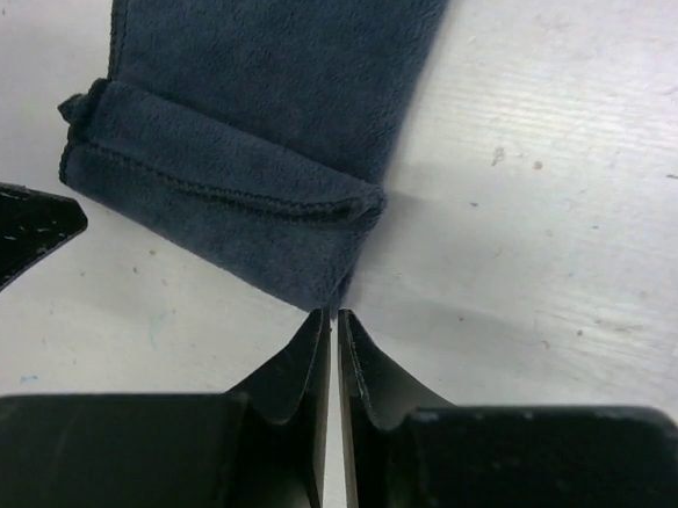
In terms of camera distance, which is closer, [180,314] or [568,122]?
[568,122]

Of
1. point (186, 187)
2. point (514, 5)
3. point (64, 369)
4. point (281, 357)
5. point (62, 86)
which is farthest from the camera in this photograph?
point (64, 369)

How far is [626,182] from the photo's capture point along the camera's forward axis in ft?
0.546

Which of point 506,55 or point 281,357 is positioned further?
point 506,55

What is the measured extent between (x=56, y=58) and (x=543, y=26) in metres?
0.226

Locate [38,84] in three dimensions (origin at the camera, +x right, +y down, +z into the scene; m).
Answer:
(-0.156, -0.088, 0.235)

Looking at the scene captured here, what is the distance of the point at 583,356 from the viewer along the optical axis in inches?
7.13

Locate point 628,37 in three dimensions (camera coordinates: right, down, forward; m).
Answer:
(0.100, -0.075, 0.159)

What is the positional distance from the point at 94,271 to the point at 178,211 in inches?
3.18

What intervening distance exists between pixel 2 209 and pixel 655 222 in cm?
22.6

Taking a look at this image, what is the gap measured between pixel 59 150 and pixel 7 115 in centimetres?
3.9

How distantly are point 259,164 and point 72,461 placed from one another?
0.520ft

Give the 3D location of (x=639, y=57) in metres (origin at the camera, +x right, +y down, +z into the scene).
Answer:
(0.104, -0.068, 0.159)

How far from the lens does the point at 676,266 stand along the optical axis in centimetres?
16.6

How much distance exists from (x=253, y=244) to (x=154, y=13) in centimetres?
11.3

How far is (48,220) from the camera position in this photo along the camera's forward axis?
159 millimetres

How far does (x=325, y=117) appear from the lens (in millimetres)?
188

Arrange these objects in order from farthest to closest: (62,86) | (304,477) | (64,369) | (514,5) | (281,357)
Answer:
1. (64,369)
2. (62,86)
3. (514,5)
4. (281,357)
5. (304,477)

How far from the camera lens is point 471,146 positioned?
18.0 cm

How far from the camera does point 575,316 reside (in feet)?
0.588

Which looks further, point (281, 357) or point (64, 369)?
point (64, 369)

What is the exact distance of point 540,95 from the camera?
0.170m

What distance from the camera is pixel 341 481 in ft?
0.737
